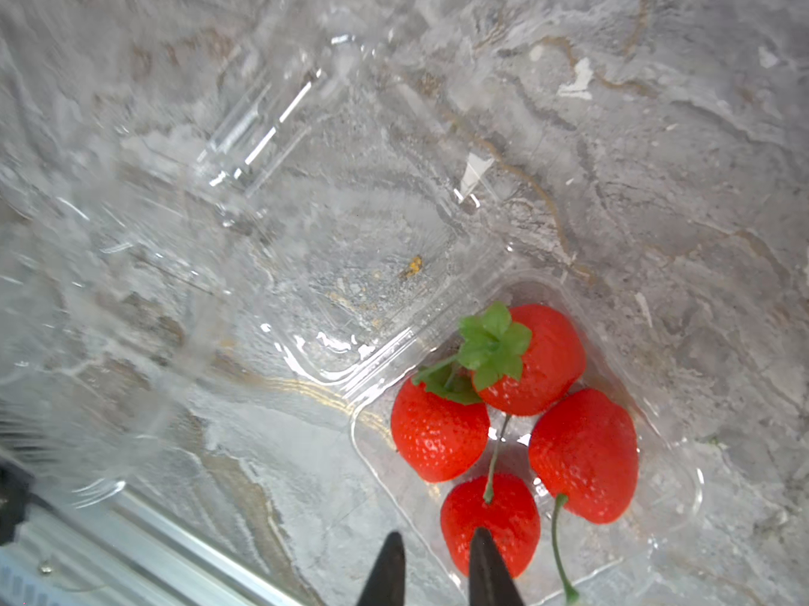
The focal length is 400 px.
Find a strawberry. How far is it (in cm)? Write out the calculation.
Position in the image: (510, 518)
Edge pixels: (441, 525), (540, 525)
Apparent size = 540 - 441 = 99 px
True size ≈ 3.8 cm
Depth = focal length · true size / apparent size = 400 · 3.8 / 99 = 15.4 cm
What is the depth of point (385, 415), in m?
0.19
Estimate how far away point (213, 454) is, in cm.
21.7
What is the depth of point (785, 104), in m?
0.14
